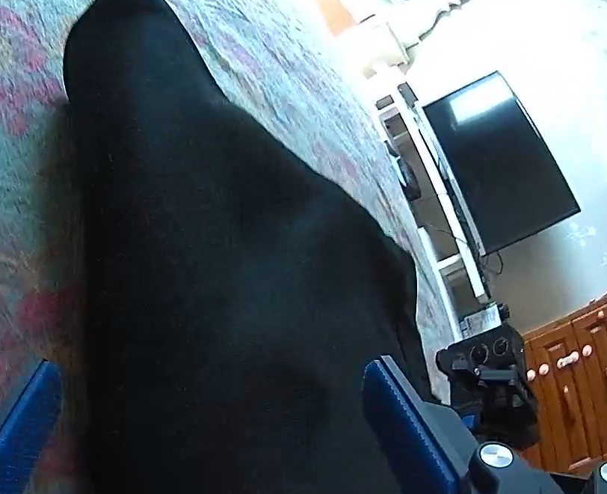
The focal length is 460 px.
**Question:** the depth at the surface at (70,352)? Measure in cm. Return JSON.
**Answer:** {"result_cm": 13.0}

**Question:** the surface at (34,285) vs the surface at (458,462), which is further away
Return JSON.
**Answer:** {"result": "surface at (34,285)"}

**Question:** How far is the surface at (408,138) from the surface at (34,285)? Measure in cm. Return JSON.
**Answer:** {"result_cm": 231.0}

